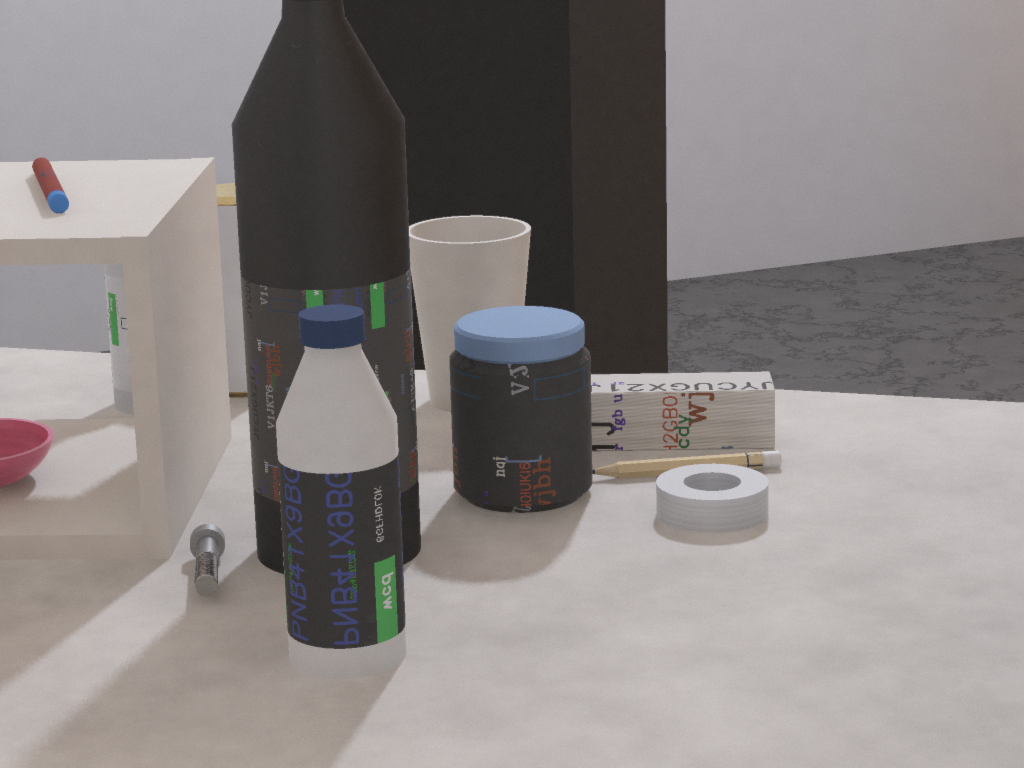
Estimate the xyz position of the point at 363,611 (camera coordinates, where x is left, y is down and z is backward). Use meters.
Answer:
(0.069, 0.105, -1.087)

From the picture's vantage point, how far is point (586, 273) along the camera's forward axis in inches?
113.11

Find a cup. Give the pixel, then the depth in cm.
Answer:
(462, 282), 145.8 cm

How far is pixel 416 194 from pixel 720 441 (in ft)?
4.842

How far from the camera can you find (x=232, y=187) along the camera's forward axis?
5.016 feet

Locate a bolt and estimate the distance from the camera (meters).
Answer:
(207,557), 1.210 meters

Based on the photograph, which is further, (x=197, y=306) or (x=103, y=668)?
(x=197, y=306)

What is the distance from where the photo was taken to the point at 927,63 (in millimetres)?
4862

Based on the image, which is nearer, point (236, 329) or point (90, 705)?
point (90, 705)

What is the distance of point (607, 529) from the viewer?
4.197 feet

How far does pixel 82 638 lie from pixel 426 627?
0.169 metres

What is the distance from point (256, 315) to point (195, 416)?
156 mm

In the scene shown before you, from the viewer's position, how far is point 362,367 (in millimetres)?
1072

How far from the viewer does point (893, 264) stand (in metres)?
4.850

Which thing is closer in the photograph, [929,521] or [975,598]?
[975,598]

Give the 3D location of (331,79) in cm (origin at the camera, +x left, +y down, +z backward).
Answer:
(8.9, -15.1, -115.9)

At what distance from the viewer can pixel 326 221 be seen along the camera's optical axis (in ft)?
3.819

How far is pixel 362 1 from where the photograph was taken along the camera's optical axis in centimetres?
278.7

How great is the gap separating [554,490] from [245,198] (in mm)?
251
